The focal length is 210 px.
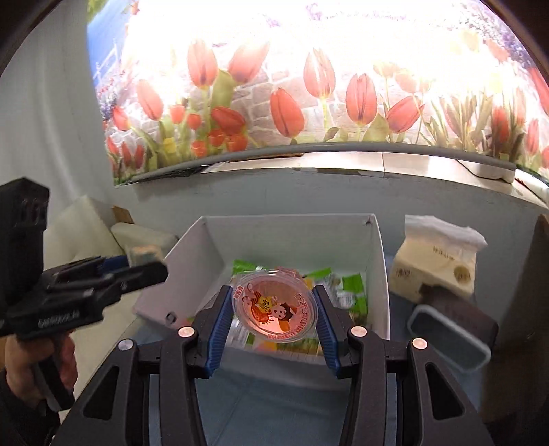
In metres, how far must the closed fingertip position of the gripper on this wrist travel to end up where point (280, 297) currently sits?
0.029

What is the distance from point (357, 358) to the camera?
6.4 centimetres

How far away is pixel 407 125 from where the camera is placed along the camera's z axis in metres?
0.284

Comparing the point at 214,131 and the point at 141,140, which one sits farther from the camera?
the point at 141,140

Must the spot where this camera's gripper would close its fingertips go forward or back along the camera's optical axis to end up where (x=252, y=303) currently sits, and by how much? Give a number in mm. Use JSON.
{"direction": "back", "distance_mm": 21}

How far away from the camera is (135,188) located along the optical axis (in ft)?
2.585

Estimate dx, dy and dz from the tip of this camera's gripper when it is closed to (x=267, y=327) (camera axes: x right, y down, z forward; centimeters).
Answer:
(-0.3, 1.1, -2.5)

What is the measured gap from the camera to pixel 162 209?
0.771 meters

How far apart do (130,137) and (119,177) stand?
201 mm

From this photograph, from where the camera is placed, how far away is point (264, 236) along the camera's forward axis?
1.126 feet

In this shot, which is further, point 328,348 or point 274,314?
point 274,314

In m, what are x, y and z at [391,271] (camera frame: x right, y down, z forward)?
(0.178, 0.051, 0.270)

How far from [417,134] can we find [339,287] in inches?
12.47

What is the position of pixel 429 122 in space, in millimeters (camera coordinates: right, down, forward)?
(291, -211, 260)

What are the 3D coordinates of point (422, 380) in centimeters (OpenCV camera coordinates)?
(5.0, 4.8, 4.4)

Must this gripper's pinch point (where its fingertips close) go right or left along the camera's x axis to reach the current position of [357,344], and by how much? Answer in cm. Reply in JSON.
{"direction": "right", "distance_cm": 3.2}

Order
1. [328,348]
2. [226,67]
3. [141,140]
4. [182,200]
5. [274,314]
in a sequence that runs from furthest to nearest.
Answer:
[182,200] > [141,140] > [226,67] > [274,314] > [328,348]

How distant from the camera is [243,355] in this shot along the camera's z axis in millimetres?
166

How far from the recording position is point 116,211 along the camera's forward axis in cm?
105.9

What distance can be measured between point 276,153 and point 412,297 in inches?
14.42

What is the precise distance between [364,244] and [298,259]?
0.112 metres

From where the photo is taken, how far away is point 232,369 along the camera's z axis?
23.2 centimetres

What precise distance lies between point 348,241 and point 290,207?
230mm

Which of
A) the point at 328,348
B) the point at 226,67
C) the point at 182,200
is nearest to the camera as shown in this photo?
the point at 328,348

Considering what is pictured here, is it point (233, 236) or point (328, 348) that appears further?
point (233, 236)

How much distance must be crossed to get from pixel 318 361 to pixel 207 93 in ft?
1.645

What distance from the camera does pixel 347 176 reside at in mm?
398
